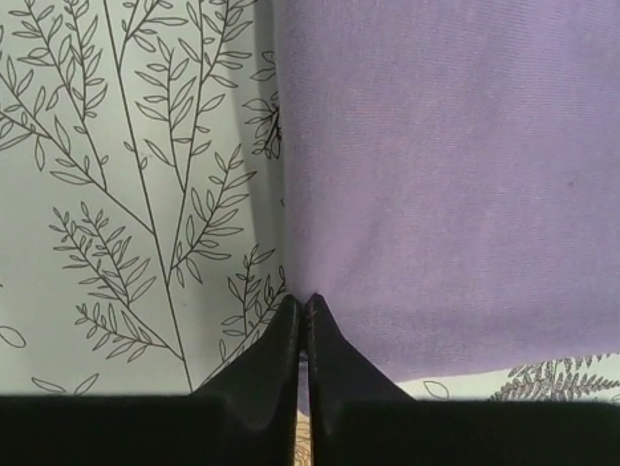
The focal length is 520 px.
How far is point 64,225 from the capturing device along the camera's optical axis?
131mm

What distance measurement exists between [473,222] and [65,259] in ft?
0.364

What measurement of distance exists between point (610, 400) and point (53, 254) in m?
0.204

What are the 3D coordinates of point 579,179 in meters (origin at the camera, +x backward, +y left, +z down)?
(-0.151, -0.078, -0.015)

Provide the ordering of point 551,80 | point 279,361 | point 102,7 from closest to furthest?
point 279,361
point 102,7
point 551,80

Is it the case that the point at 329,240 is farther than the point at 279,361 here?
Yes

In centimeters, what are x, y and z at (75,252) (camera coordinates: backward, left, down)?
(-13.4, 6.1, 0.5)

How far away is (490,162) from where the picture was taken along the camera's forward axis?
0.143 meters

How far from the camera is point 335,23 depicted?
122 millimetres

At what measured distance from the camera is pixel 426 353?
165 millimetres

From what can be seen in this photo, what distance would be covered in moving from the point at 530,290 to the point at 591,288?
0.022 meters

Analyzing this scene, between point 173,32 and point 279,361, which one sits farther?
point 173,32

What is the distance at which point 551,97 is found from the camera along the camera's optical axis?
140 millimetres

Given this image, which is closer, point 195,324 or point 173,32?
point 173,32

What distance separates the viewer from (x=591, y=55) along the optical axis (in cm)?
13.8

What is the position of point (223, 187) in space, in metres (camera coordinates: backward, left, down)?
(-0.137, 0.023, -0.012)

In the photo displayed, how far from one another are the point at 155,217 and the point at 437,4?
0.088 metres

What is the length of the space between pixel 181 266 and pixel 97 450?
4.44 inches

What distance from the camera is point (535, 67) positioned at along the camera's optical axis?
0.136 metres

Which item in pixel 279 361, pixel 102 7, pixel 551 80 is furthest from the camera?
pixel 551 80

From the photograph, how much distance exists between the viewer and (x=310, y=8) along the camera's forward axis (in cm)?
12.0

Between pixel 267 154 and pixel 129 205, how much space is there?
3.8 centimetres

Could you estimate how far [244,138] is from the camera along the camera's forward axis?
5.27 inches
